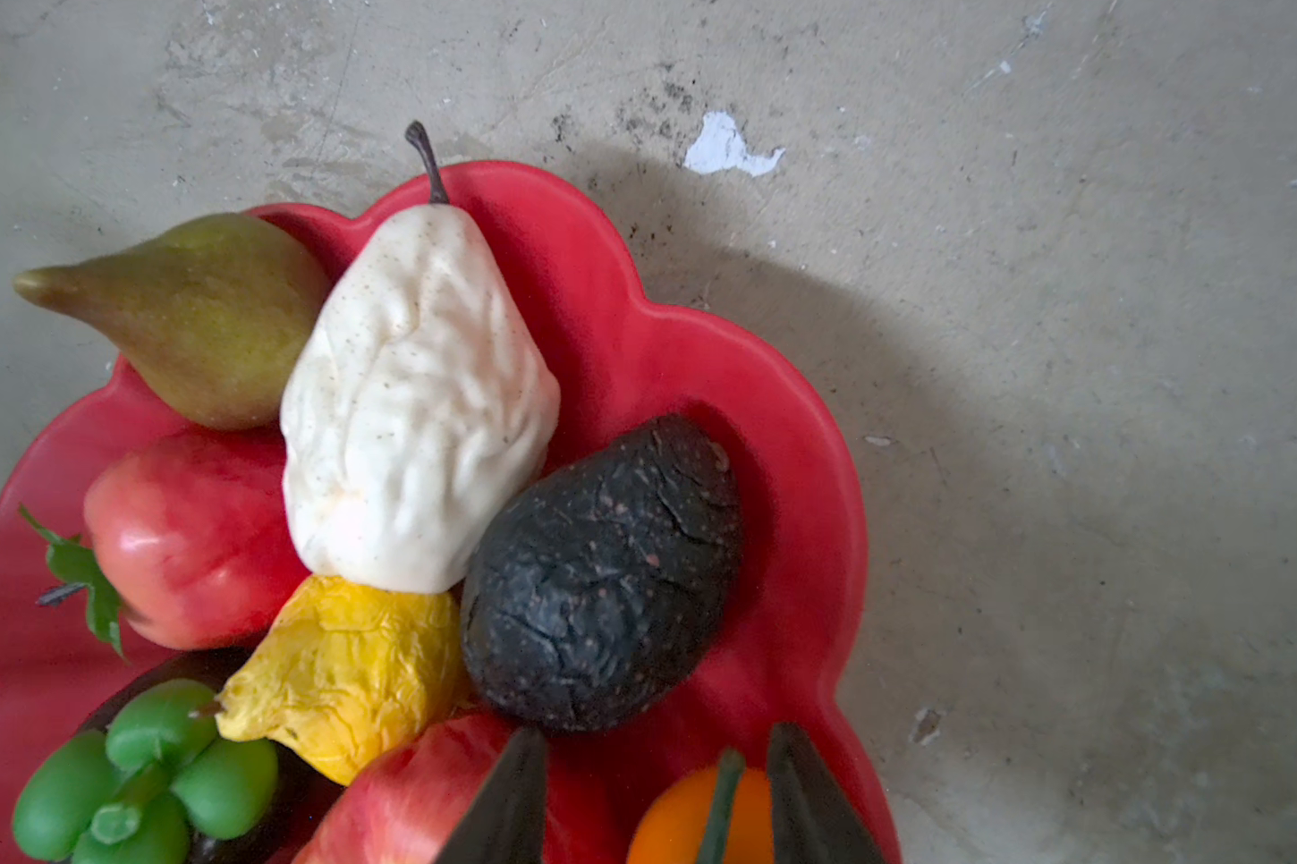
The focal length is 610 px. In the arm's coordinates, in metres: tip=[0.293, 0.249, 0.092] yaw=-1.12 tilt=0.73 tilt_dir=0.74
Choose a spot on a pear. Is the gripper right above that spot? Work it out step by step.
Pear: at (207, 301)
Spot straight below the gripper: (703, 691)
Offset right in the image ≈ -0.108 m
Offset up in the image ≈ 0.088 m
Image right, in the arm's axes = (cos(yaw), sin(yaw)) = (cos(-1.12), sin(-1.12)) = (0.436, -0.900)
Image up, in the arm's axes = (-sin(yaw), cos(yaw)) = (0.900, 0.436)
Move = offset right · image right + offset up · image up = -0.108 · (0.436, -0.900) + 0.088 · (0.900, 0.436) = (0.032, 0.136) m
Target = tip + move = (0.293, 0.249) + (0.032, 0.136) = (0.325, 0.385) m
Length of the move = √(0.032² + 0.136²) = 0.140 m
Lined up (within 0.02 m)? 0.140 ≥ 0.02, so no
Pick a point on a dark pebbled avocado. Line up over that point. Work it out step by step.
Dark pebbled avocado: at (607, 563)
Spot straight below the gripper: (703, 691)
Offset right in the image ≈ -0.013 m
Offset up in the image ≈ 0.030 m
Image right, in the arm's axes = (cos(yaw), sin(yaw)) = (cos(-1.12), sin(-1.12)) = (0.436, -0.900)
Image up, in the arm's axes = (-sin(yaw), cos(yaw)) = (0.900, 0.436)
Move = offset right · image right + offset up · image up = -0.013 · (0.436, -0.900) + 0.030 · (0.900, 0.436) = (0.021, 0.025) m
Target = tip + move = (0.293, 0.249) + (0.021, 0.025) = (0.314, 0.274) m
Length of the move = √(0.021² + 0.025²) = 0.033 m
Lined up before the move (within 0.02 m)? 0.033 ≥ 0.02, so no
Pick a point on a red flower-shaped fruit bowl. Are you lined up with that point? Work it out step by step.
Red flower-shaped fruit bowl: at (637, 358)
Spot straight below the gripper: (703, 691)
Offset right in the image ≈ -0.012 m
Offset up in the image ≈ 0.077 m
Image right, in the arm's axes = (cos(yaw), sin(yaw)) = (cos(-1.12), sin(-1.12)) = (0.436, -0.900)
Image up, in the arm's axes = (-sin(yaw), cos(yaw)) = (0.900, 0.436)
Move = offset right · image right + offset up · image up = -0.012 · (0.436, -0.900) + 0.077 · (0.900, 0.436) = (0.064, 0.044) m
Target = tip + move = (0.293, 0.249) + (0.064, 0.044) = (0.357, 0.293) m
Length of the move = √(0.064² + 0.044²) = 0.078 m
Lined up (within 0.02 m)? 0.078 ≥ 0.02, so no
